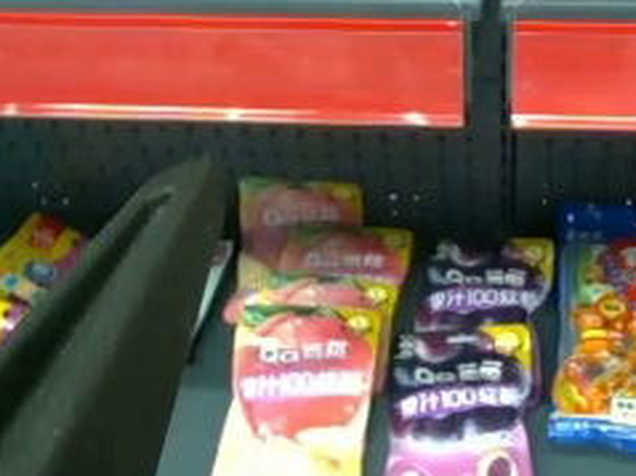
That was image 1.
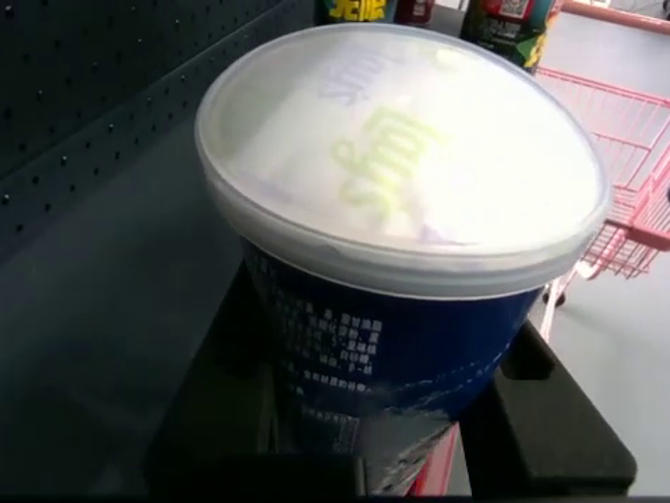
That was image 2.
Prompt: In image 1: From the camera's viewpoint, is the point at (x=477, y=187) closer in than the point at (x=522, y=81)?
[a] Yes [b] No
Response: b

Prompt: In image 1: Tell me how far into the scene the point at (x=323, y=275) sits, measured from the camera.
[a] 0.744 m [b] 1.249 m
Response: a

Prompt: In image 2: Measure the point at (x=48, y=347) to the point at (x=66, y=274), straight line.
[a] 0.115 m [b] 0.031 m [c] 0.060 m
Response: c

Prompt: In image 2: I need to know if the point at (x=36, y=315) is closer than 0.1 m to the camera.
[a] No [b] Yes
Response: a

